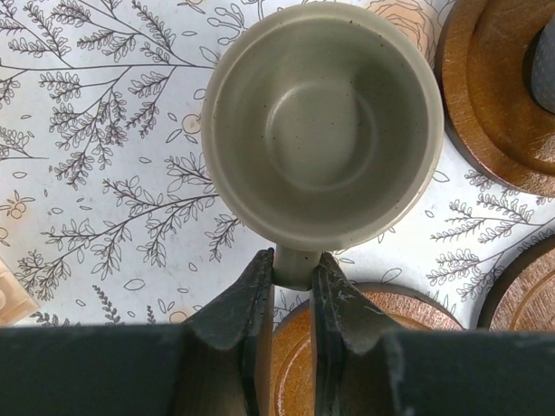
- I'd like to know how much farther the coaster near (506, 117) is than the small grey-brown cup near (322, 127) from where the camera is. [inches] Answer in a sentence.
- The distance from the camera to the coaster near (506, 117) minus the distance to the small grey-brown cup near (322, 127) comes out to 1.1 inches.
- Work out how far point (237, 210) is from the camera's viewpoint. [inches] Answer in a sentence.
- The camera sees point (237, 210) at a depth of 4.5 inches.
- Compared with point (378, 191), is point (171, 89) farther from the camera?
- yes
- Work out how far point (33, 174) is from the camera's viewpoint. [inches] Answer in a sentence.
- The estimated depth of point (33, 174) from the camera is 7.5 inches.
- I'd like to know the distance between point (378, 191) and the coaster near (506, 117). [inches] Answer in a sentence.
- In the real scene, point (378, 191) and the coaster near (506, 117) are separated by 3.3 inches, point to point.
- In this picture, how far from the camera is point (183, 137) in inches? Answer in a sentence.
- The scene depth at point (183, 137) is 7.1 inches.
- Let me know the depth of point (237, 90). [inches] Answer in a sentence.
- In camera coordinates, point (237, 90) has a depth of 4.5 inches.
